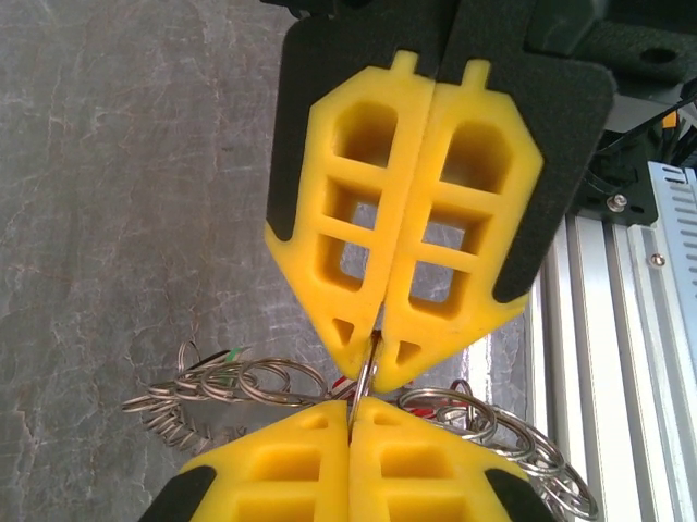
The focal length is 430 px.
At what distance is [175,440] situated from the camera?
22.7cm

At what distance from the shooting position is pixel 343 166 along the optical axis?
0.245 feet

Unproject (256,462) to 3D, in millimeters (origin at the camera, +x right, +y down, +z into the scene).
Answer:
(-14, 33, 70)

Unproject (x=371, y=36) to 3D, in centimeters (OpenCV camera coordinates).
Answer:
(0.4, -3.5, 6.7)

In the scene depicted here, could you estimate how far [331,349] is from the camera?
90 mm

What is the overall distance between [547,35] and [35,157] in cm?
34.9

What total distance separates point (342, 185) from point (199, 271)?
0.219m

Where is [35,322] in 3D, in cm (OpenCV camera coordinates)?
(-18.2, 3.6, 25.1)

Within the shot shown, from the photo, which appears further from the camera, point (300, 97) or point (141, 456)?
point (141, 456)

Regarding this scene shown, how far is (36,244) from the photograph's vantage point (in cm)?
27.3

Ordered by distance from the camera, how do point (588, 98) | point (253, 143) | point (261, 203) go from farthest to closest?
point (253, 143), point (261, 203), point (588, 98)

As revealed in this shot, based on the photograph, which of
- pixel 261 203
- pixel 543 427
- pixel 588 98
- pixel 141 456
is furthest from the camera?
pixel 261 203

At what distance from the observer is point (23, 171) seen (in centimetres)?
29.6

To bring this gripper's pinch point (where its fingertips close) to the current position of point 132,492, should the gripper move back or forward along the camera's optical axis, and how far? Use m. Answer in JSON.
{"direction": "forward", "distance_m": 0.124}

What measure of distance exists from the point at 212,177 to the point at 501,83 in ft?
0.901

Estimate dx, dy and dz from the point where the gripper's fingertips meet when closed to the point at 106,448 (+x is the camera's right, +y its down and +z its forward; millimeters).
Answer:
(-127, 65, 132)

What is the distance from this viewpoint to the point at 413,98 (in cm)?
6.8

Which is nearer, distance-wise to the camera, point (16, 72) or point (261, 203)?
point (261, 203)

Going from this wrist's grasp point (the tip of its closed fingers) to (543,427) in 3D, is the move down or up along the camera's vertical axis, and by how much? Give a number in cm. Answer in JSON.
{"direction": "down", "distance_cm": 6.4}

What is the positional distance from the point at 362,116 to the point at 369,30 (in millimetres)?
14

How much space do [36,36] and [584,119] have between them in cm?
44.5

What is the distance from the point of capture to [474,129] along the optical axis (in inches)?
2.75

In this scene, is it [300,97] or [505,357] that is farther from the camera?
[505,357]

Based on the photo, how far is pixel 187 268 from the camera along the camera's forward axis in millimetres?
276

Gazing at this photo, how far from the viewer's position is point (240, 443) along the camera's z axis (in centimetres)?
7.2

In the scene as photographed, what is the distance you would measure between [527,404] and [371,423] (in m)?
0.217

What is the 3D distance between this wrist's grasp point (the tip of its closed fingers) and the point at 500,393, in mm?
197
